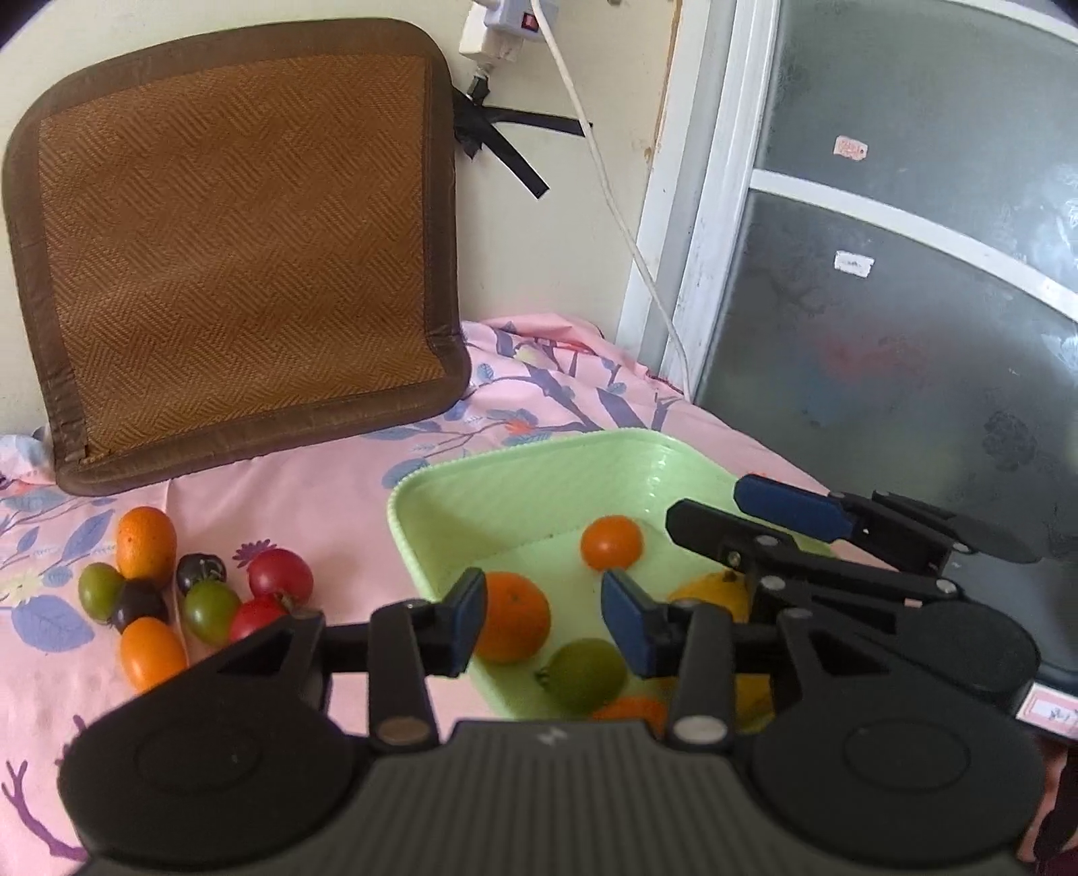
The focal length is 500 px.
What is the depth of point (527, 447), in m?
0.248
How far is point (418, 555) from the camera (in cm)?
19.1
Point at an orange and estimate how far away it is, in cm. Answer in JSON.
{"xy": [514, 634], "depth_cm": 18.3}
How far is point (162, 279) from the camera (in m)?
0.273
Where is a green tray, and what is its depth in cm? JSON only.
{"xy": [514, 509], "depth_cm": 25.2}
